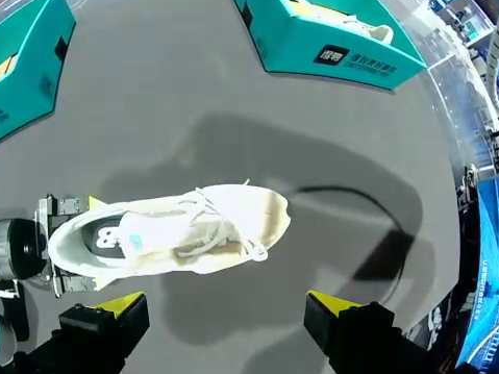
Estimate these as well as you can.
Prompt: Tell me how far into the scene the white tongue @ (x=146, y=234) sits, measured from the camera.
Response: 8.2 in

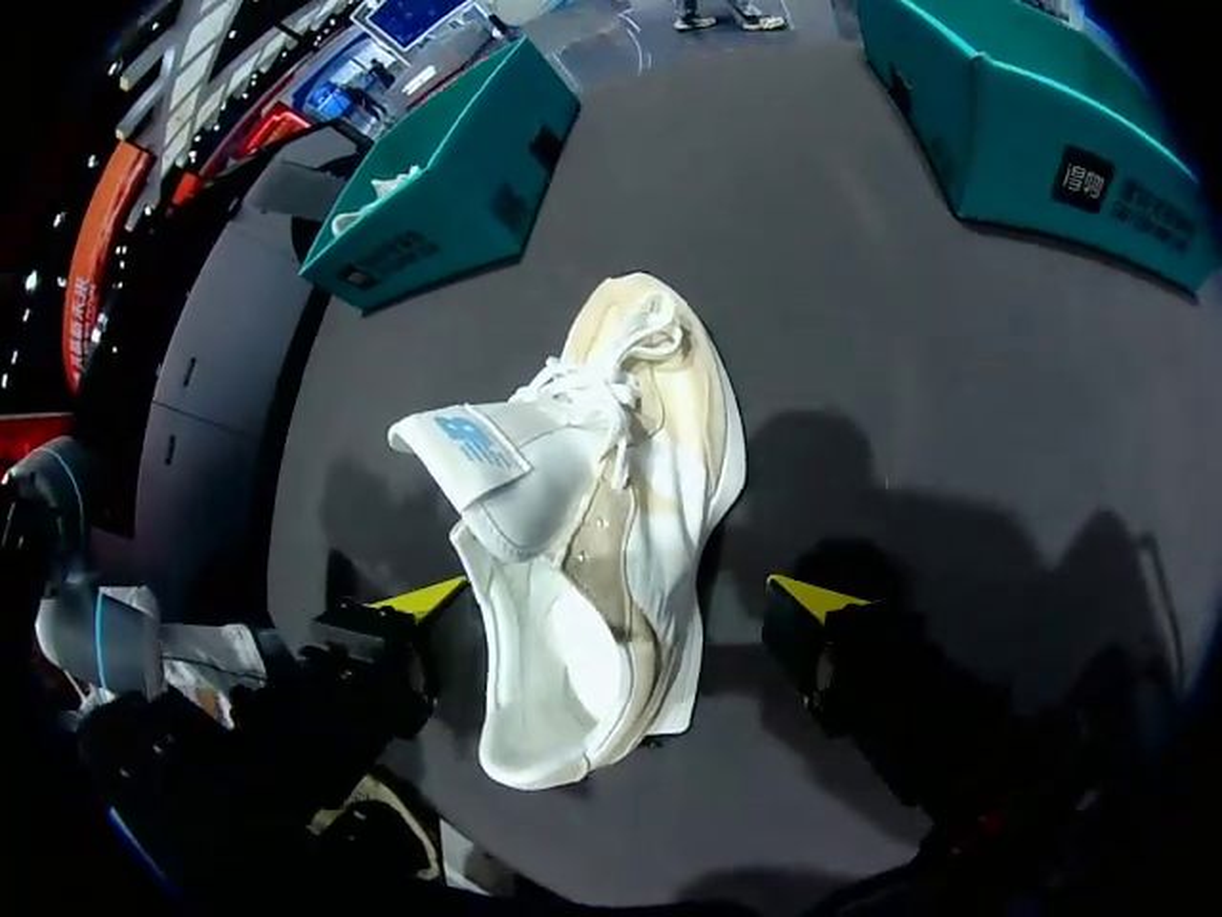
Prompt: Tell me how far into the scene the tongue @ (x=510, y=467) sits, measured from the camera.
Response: 4.9 in

